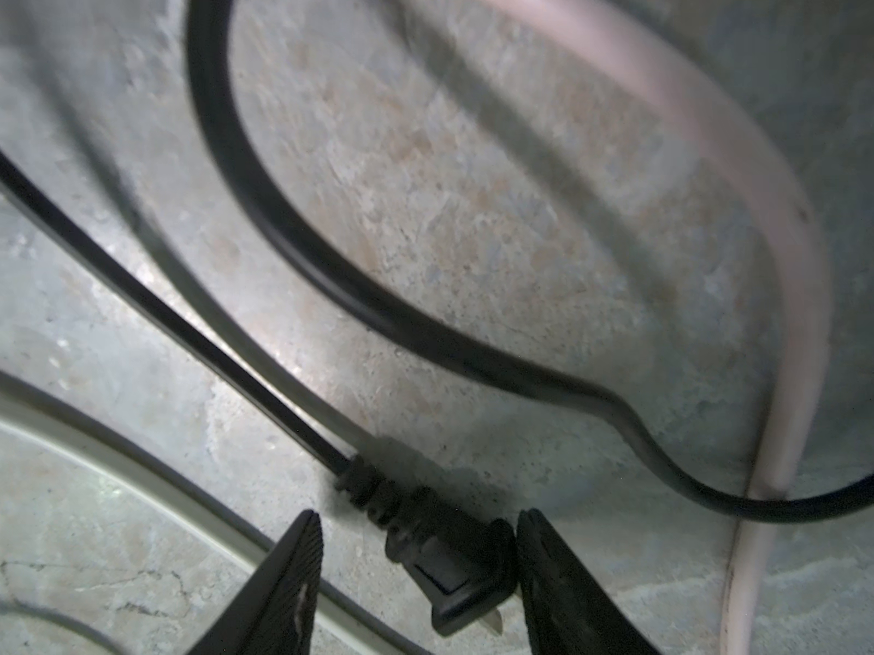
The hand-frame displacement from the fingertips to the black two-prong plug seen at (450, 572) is 0.9 cm right, 0.3 cm down and 0.7 cm back.
